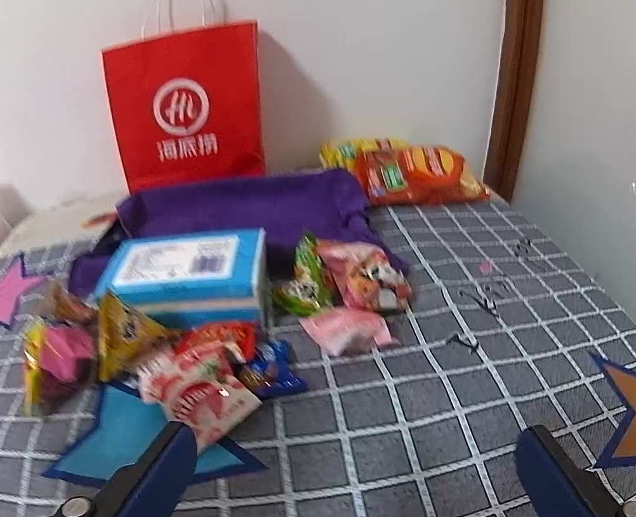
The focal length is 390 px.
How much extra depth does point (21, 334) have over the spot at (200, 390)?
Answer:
around 8.7 cm
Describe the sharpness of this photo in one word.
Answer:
Blurry
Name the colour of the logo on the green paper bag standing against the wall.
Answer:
The bag is red; its logo is white.
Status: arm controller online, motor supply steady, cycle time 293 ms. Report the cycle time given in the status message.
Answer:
The cycle time is 293 ms.
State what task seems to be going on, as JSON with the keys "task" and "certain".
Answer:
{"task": "picking up or sorting small wrapped packets", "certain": false}
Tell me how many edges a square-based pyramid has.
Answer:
Eight edges
